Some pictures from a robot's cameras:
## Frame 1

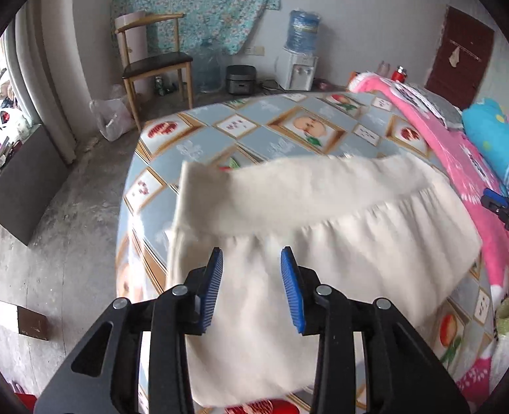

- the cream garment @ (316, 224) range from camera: 219 mm.
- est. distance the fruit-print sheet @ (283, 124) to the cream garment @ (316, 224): 235 mm.
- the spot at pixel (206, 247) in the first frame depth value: 192 mm.
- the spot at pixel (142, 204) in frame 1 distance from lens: 249 mm.
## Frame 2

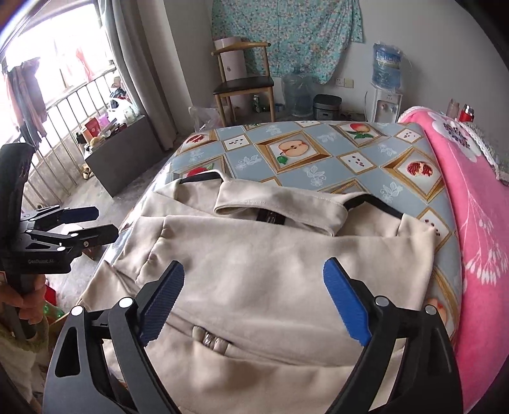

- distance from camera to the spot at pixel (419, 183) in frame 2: 271 mm.
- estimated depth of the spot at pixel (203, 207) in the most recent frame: 330 mm.
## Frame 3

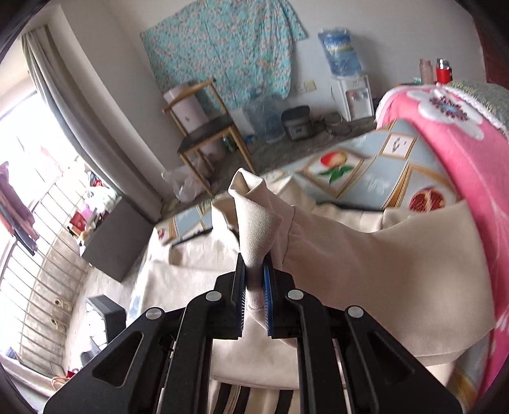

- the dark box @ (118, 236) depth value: 1190 mm.
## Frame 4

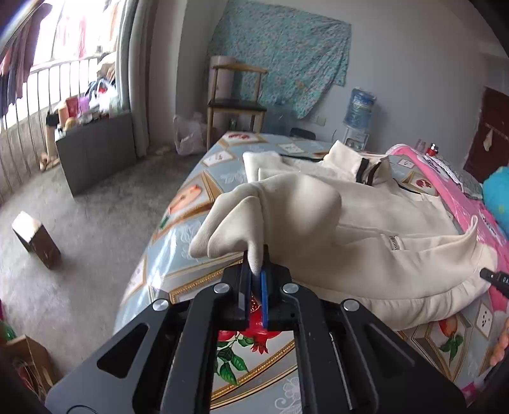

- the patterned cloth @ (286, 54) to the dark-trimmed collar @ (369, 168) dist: 1751 mm.
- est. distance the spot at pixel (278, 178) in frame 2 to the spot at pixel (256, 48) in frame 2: 1747 mm.
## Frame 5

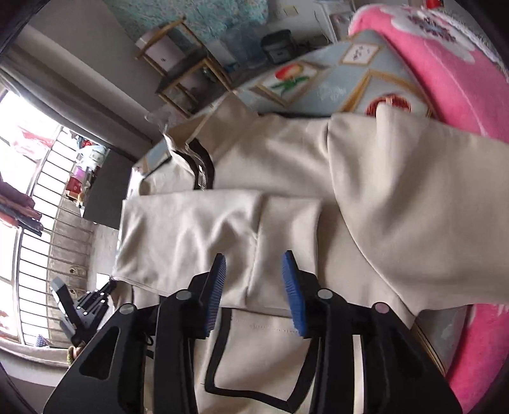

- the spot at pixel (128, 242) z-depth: 336 mm.
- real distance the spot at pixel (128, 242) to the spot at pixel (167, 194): 133 mm.
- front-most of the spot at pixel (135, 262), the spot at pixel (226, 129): The spot at pixel (226, 129).
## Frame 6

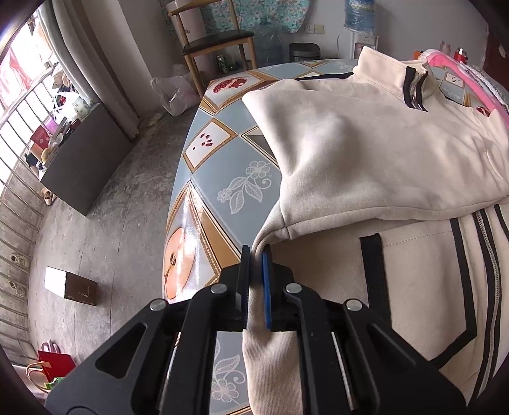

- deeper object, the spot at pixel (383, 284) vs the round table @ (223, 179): The round table @ (223, 179).
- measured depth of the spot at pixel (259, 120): 194 mm.
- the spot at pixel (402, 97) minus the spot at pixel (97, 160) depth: -653 mm.
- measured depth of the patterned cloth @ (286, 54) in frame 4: 1462 mm.
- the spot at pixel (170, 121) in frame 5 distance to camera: 1256 mm.
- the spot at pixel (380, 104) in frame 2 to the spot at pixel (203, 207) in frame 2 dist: 1710 mm.
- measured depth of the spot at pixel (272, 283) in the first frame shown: 173 mm.
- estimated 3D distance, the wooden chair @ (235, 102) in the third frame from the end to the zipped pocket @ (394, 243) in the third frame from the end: 1442 mm.
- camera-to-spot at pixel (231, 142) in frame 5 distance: 278 mm.
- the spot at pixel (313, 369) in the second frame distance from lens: 148 mm.
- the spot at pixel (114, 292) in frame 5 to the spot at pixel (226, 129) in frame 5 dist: 405 mm.
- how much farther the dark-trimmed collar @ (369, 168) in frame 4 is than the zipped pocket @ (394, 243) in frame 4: 143 mm.
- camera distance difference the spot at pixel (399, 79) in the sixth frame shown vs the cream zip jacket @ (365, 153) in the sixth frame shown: 32 mm.
